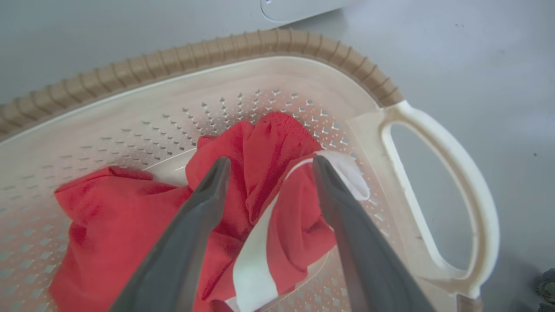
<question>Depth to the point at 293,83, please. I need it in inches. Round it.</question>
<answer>6 in.</answer>
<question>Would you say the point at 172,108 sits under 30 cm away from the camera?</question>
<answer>Yes.</answer>
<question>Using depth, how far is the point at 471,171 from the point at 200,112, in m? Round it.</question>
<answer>0.17 m.</answer>
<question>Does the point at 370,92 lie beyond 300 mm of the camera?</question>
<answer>No.</answer>
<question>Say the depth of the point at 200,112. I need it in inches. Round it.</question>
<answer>6 in.</answer>
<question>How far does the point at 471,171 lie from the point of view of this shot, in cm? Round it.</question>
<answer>11 cm.</answer>
